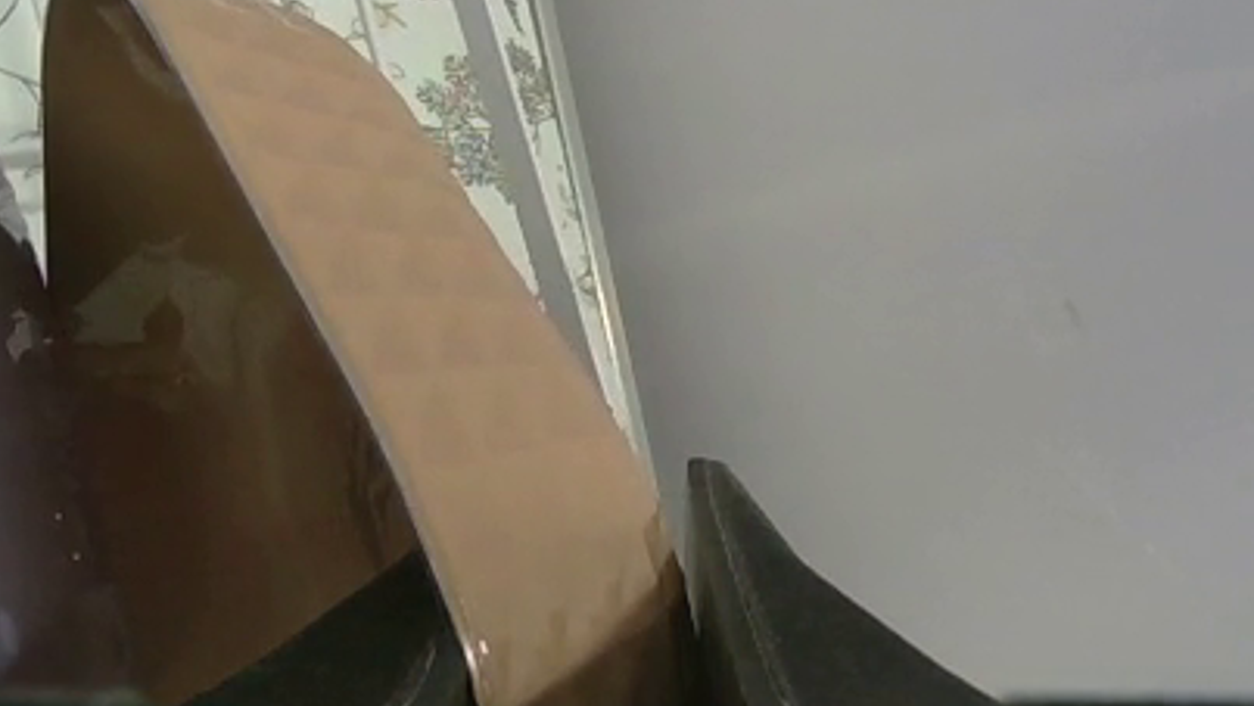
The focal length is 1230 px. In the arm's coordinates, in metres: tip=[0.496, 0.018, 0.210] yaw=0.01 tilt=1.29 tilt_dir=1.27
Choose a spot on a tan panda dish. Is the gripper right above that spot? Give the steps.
Tan panda dish: at (266, 387)
Spot straight below the gripper: (262, 537)
Gap right in the picture ≈ -0.006 m
Gap up in the picture ≈ 0.023 m
Picture right, in the arm's axes = (cos(yaw), sin(yaw)) = (cos(0.01), sin(0.01)) = (1.000, 0.010)
Picture up, in the arm's axes = (-sin(yaw), cos(yaw)) = (-0.010, 1.000)
Move = gap right · picture right + gap up · picture up = -0.006 · (1.000, 0.010) + 0.023 · (-0.010, 1.000) = (-0.006, 0.023) m
Target = tip + move = (0.496, 0.018) + (-0.006, 0.023) = (0.490, 0.041) m
Distance to move = √((-0.006)² + 0.023²) = 0.024 m
Lined up (within 0.02 m)? 0.024 ≥ 0.02, so no
